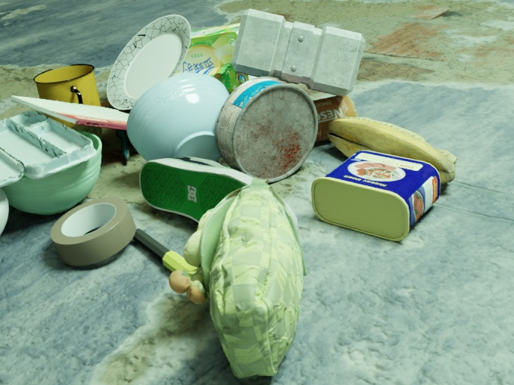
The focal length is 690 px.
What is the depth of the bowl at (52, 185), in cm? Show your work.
Opposite edges: (10, 205), (100, 139)
True size parallel to the image plane ≈ 14.7 cm
Size in pixels = √((100 - 10)² + (205 - 139)²) = 112 px
Depth = focal length × true size / size in pixels = 690 × 14.7 / 112 = 90.6 cm
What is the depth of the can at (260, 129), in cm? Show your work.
Opposite edges: (268, 76), (268, 182)
True size parallel to the image plane ≈ 13.6 cm
Size in pixels = 182 - 76 = 106 px
Depth = focal length × true size / size in pixels = 690 × 13.6 / 106 = 88.5 cm
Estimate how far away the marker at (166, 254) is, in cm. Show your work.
Opposite edges: (134, 235), (193, 274)
True size parallel to the image plane ≈ 7.8 cm
Size in pixels = √((193 - 134)² + (274 - 235)²) = 71 px
Depth = focal length × true size / size in pixels = 690 × 7.8 / 71 = 75.8 cm
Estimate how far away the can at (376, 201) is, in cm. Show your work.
Opposite edges: (311, 195), (439, 195)
True size parallel to the image plane ≈ 14.5 cm
Size in pixels = 439 - 311 = 128 px
Depth = focal length × true size / size in pixels = 690 × 14.5 / 128 = 78.2 cm
